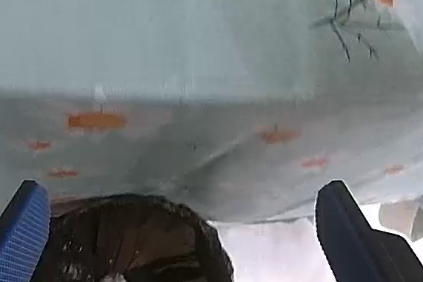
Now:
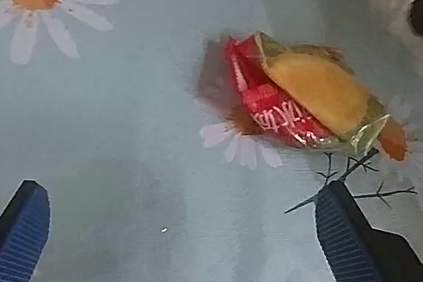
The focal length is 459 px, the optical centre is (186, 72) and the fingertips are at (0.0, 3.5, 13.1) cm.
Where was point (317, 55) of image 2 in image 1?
out of view
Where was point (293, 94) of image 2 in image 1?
out of view
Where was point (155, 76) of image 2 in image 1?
out of view
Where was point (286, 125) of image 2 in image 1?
out of view
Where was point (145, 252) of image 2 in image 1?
[203, 47]
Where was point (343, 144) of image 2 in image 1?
out of view
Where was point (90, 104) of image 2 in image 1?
out of view
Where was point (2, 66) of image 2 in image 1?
out of view
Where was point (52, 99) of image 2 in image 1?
out of view
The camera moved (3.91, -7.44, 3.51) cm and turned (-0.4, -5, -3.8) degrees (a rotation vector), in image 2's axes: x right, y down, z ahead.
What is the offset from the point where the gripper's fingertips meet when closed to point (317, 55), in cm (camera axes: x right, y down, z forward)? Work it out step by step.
Match in image 1: out of view, so can't triangulate
Estimated depth ≈ 18.3 cm
Right of the camera ≈ 5.4 cm
Down from the camera ≈ -0.7 cm
Offset = (right, down, depth) - fingertips = (5.4, -0.7, 18.3) - (0.0, 3.5, 13.1) = (5.4, -4.2, 5.2) cm
Between the fingers? no
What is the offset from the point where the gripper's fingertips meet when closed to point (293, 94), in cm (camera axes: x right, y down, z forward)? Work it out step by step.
Match in image 1: out of view, so can't triangulate
Estimated depth ≈ 17.1 cm
Right of the camera = (x - centre x) * depth / focal length = (293 - 186) * 17.1 / 459 = 4.0 cm
Down from the camera = (y - centre y) * depth / focal length = (94 - 72) * 17.1 / 459 = 0.8 cm
Offset = (right, down, depth) - fingertips = (4.0, 0.8, 17.1) - (0.0, 3.5, 13.1) = (4.0, -2.7, 4.0) cm
Between the fingers? no
